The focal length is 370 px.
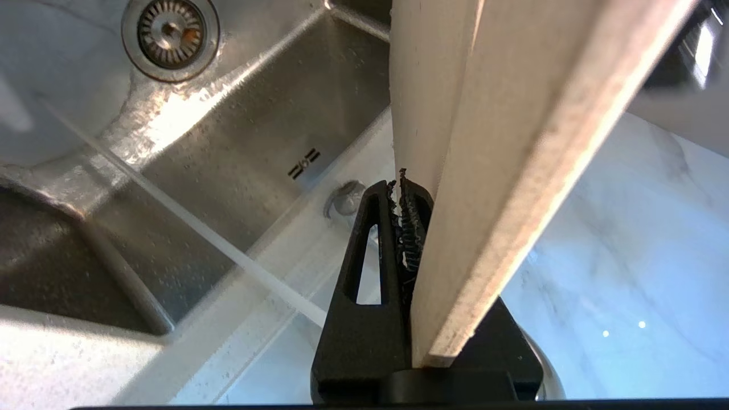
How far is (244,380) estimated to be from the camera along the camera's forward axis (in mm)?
465

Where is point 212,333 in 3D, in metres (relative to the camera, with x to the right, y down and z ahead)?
(-0.185, 0.154, 0.442)

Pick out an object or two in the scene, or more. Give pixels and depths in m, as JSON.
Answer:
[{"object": "sink", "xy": [238, 154], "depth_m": 0.479}, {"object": "shiny metal drain strainer", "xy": [169, 32], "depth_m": 0.412}]

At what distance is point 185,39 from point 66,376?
36.8 centimetres

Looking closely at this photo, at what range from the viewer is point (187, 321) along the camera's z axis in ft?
1.33

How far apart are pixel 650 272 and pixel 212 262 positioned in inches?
23.54

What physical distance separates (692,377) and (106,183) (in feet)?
2.56

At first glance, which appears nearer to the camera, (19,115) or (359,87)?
(19,115)

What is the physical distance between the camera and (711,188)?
55.6cm

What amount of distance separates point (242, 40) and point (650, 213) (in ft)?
2.14

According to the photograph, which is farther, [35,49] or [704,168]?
[704,168]

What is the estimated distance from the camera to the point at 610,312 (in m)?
0.50

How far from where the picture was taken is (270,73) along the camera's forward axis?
524 mm

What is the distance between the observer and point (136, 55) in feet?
1.30

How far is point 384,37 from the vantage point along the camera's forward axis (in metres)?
0.56

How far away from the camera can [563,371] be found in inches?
18.43

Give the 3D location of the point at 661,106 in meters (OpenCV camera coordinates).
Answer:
(0.469, -0.159, 0.562)

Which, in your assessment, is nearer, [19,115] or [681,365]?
[19,115]
